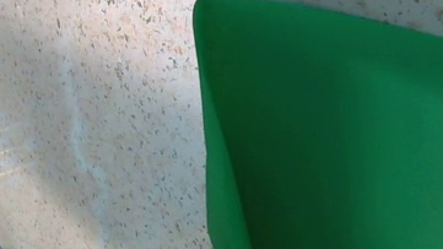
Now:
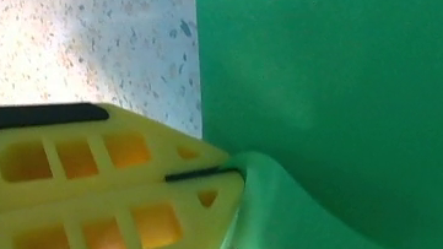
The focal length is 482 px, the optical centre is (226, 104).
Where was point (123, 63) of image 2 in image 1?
[165, 165]
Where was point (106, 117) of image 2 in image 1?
moved
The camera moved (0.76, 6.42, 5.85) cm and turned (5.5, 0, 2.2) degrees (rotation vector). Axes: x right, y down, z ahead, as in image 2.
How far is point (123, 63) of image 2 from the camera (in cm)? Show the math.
Same point in image 1: (165, 165)
Lens distortion: small
Corrected for the turn = (165, 165) rotated by (-5.5, 0, -2.2) degrees = (167, 215)
Disparity in y = 215 − 63 = 152 px
Pixels from centre = 215 − 104 = 111 px
Depth = (focal length × move down − pixels from centre × move ahead) / disparity = (482 × 6.42 − 111 × 5.85) / 152 = (3094.44 − 649.35) / 152 = 2445.09 / 152 = 16.1 cm
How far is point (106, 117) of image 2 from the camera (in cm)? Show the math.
Same point in image 1: it moved, so can't triangulate
Depth by eye ≈ 11.5 cm
